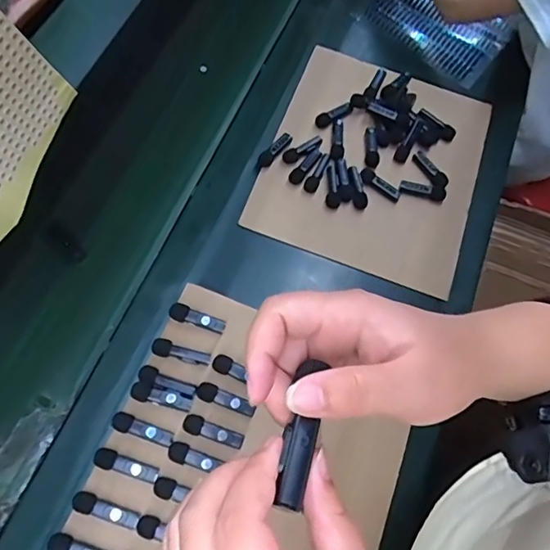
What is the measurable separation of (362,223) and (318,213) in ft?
0.203

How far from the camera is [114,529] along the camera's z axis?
48.7 centimetres

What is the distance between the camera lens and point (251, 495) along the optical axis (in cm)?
19.2

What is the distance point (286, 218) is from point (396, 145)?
21.2 centimetres

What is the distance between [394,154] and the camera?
742 millimetres

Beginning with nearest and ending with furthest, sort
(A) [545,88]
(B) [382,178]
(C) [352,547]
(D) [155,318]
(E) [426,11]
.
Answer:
(C) [352,547] → (D) [155,318] → (B) [382,178] → (A) [545,88] → (E) [426,11]

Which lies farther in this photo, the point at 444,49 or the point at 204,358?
the point at 444,49

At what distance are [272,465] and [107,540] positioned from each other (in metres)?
0.366

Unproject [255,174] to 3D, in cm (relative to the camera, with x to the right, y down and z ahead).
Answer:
(-2.7, -14.3, 72.1)

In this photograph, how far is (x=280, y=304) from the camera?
22.8cm

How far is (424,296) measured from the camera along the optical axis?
0.672 m

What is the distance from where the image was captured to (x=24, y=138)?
321 mm

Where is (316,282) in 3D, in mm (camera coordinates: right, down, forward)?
(55, 10, 669)

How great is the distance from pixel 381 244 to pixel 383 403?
50.3 centimetres

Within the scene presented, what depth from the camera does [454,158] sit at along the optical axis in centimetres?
75.1

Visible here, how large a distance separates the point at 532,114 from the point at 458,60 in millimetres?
151

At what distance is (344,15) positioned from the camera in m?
0.859

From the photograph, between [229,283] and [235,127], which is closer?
[229,283]

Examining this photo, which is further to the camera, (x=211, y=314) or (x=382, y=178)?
(x=382, y=178)

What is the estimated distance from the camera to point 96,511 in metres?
0.486

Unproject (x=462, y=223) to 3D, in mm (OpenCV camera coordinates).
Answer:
(268, -73, 722)

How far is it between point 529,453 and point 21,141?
352 mm

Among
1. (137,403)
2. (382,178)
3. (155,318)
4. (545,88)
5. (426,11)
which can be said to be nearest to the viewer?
(137,403)
